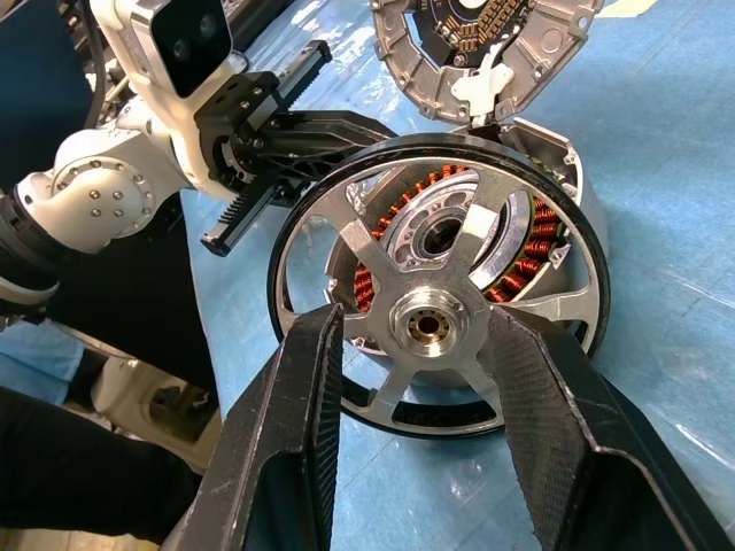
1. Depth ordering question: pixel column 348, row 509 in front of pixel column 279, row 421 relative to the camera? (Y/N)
N.
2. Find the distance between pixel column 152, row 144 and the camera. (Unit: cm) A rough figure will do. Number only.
25
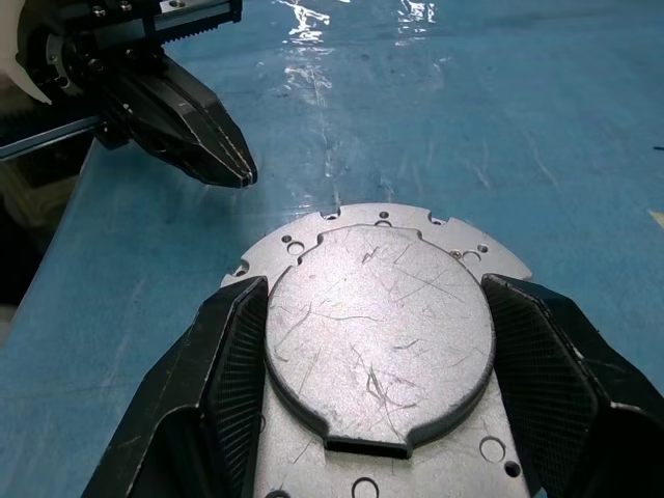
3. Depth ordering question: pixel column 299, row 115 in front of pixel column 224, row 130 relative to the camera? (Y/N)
N.
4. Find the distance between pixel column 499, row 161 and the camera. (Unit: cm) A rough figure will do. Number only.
21
